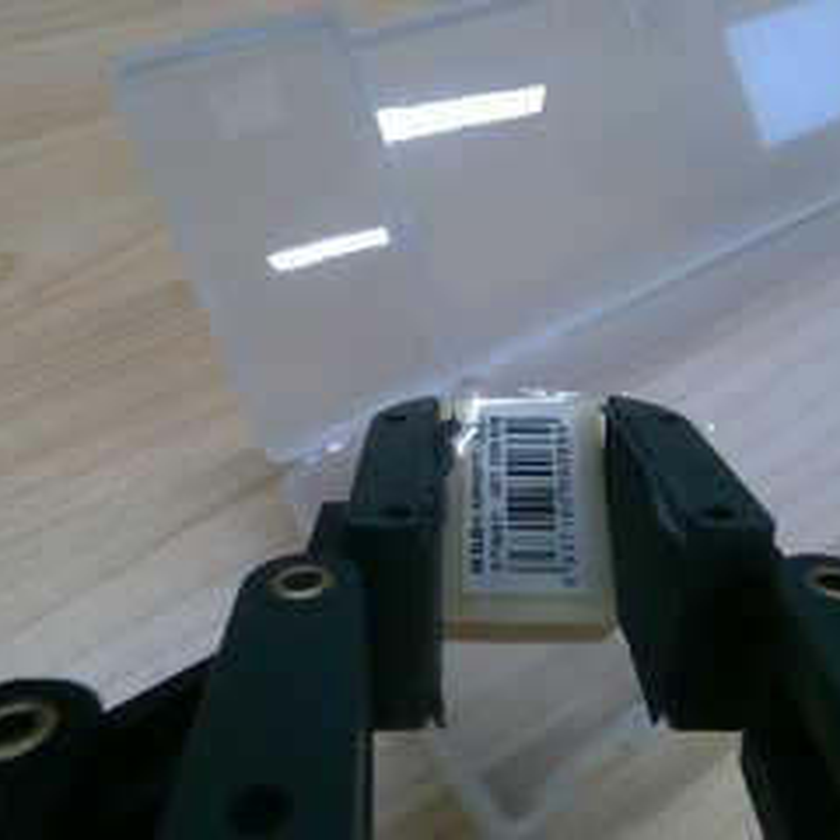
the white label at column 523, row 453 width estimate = 0.015m
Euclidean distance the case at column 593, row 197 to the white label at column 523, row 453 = 0.088m
